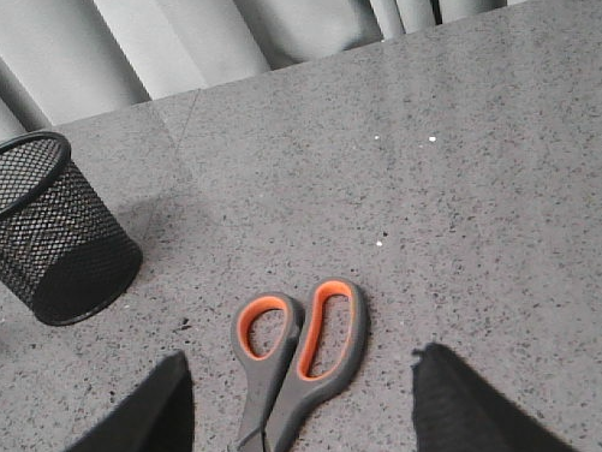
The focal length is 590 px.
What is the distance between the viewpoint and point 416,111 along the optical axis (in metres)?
0.442

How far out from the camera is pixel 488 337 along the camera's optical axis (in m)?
0.284

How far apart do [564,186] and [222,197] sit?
0.235m

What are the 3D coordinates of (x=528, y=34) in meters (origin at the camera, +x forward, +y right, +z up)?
(0.469, 0.180, 0.151)

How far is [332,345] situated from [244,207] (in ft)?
0.493

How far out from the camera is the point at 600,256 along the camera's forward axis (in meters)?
0.296

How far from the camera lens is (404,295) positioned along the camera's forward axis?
319 millimetres

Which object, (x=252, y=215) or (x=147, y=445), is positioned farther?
(x=252, y=215)

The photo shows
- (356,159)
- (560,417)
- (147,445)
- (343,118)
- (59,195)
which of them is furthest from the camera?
(343,118)

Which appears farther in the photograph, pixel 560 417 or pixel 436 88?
pixel 436 88

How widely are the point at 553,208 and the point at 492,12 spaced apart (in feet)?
0.831

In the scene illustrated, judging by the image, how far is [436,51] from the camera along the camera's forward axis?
49.6cm

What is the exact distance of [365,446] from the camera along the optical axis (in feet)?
0.867

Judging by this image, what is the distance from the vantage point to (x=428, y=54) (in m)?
0.495

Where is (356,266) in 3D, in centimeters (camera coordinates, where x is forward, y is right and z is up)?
(34.7, 3.3, -2.4)

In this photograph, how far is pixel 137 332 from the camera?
1.201 ft

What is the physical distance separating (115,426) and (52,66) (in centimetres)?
58.2

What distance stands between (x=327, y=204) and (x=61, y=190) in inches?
6.52

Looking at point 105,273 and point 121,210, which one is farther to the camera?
point 121,210

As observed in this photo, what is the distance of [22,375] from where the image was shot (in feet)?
1.220

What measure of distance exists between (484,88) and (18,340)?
0.372 meters

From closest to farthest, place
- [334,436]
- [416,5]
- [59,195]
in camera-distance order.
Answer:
[334,436] → [59,195] → [416,5]

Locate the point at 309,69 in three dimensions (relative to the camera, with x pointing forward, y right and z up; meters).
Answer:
(0.545, 0.008, 0.145)
